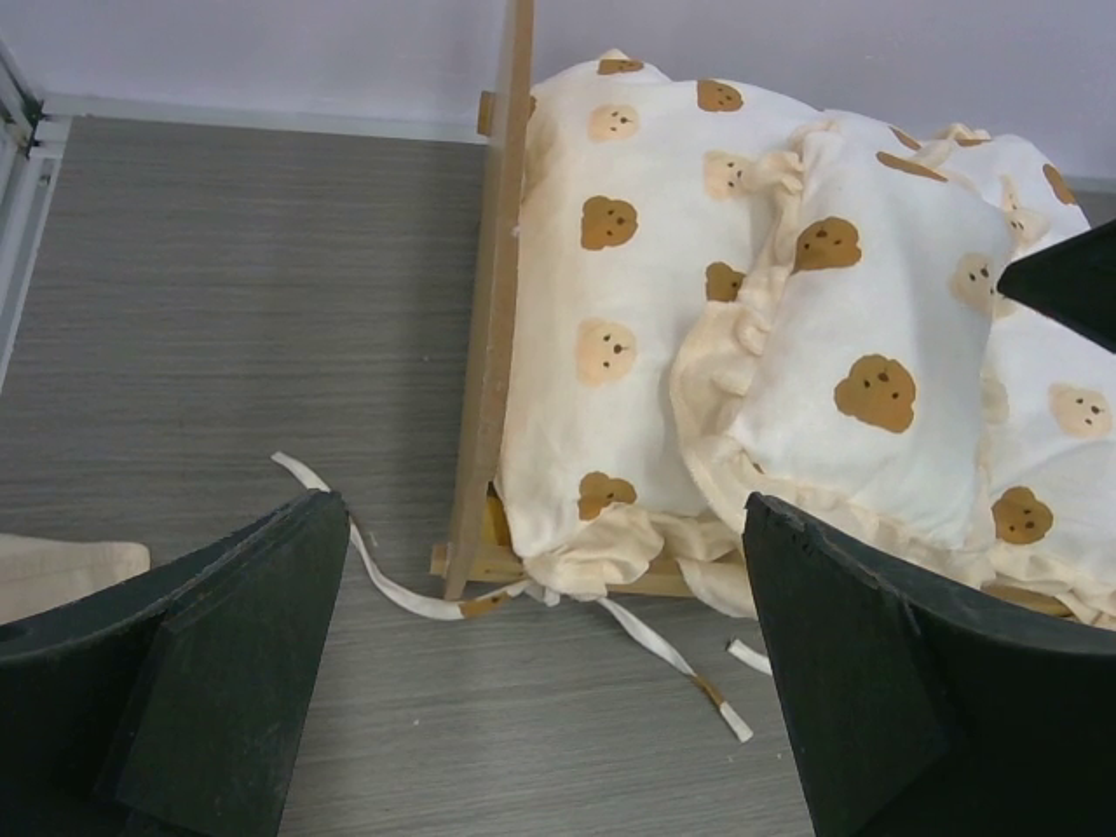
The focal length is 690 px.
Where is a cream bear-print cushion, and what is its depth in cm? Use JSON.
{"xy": [827, 393], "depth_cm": 31.9}
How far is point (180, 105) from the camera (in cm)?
58.6
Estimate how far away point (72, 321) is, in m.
0.482
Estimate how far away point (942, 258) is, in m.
0.337
